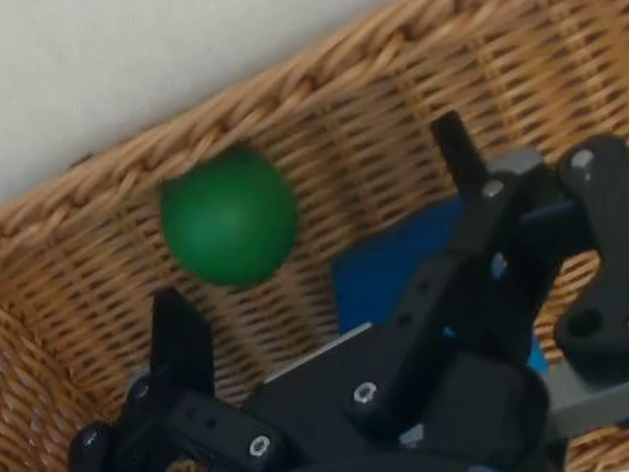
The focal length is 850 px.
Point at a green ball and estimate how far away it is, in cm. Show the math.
Location: (228, 212)
Opposite edges: (172, 253), (292, 191)
Span in the image = sqrt((292 - 172)^2 + (253 - 191)^2) = 135 px
Real span ≈ 4.1 cm
Distance = focal length * real span / span in the image = 850 * 4.1 / 135 = 25.8 cm
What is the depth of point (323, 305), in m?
0.317
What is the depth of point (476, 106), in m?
0.268
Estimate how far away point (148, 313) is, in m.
0.318
